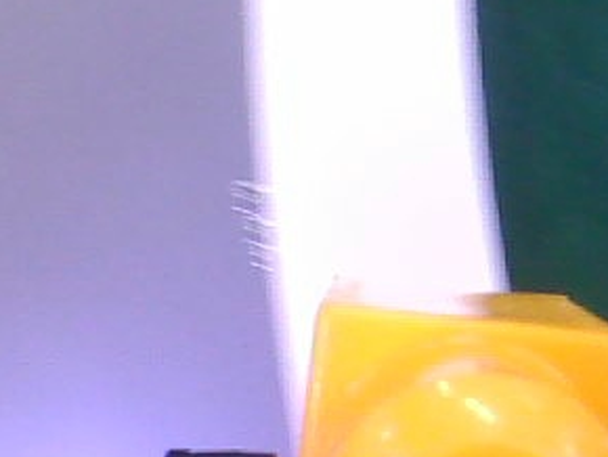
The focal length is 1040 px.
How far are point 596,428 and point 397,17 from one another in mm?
227

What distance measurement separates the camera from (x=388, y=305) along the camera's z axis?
0.10 meters

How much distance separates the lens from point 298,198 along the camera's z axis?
291 millimetres

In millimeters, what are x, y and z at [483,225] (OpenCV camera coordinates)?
(50, -1, 287)

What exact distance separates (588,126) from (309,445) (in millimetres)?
251

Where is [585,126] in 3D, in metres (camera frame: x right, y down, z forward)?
(0.090, -0.033, 0.325)

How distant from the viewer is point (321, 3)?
0.30 metres

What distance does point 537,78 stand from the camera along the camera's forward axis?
32.9cm

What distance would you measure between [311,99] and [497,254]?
0.08 m

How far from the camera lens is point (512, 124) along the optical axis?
325mm

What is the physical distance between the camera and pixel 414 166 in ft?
0.96

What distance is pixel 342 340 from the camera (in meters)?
0.10

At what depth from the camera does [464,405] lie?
0.09 meters

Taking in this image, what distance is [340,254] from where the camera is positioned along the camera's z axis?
0.28 meters

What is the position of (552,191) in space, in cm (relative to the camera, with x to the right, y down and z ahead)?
(7.8, -1.2, 32.0)
